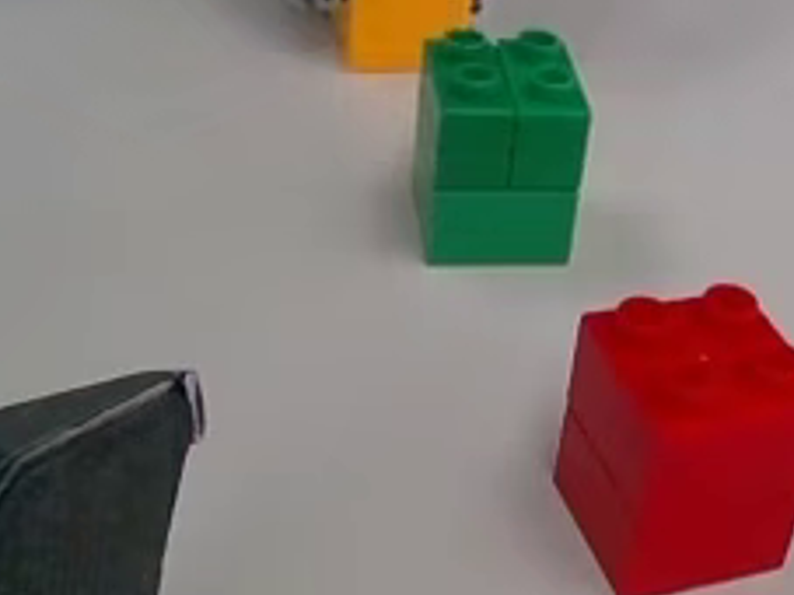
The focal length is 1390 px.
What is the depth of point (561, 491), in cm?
24.9
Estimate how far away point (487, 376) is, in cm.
27.4
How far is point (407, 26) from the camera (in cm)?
35.8
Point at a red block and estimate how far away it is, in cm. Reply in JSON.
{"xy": [697, 421], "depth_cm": 21.8}
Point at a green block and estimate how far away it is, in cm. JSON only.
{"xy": [470, 229], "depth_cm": 29.8}
